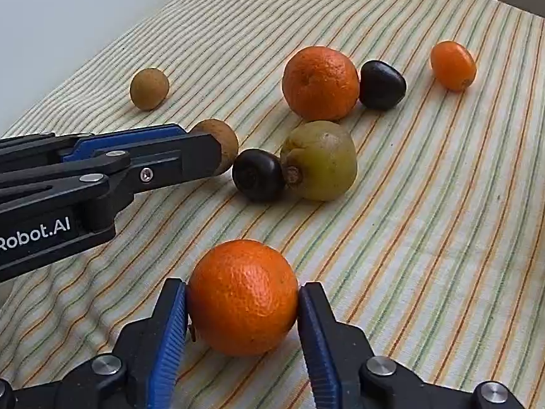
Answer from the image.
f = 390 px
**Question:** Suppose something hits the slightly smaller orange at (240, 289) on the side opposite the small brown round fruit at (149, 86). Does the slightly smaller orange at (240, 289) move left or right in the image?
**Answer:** left

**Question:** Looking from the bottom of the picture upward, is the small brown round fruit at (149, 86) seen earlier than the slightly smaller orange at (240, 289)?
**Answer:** no

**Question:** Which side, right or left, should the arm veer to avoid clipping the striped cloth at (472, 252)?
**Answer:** left

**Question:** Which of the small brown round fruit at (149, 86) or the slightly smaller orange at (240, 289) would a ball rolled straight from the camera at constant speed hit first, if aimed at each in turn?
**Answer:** the slightly smaller orange

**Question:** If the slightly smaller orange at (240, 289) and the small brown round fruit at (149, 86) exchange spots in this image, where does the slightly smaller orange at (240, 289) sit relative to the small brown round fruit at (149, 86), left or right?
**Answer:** left

